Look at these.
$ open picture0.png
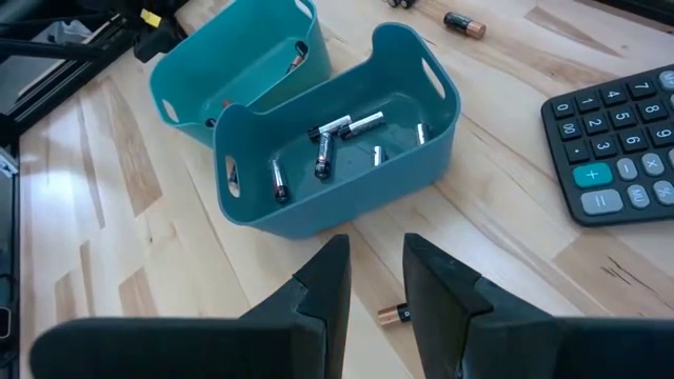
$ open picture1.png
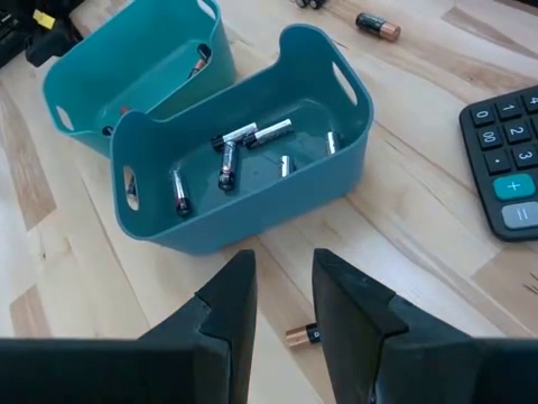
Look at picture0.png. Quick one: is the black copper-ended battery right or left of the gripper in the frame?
Right

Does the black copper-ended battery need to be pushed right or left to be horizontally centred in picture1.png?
Left

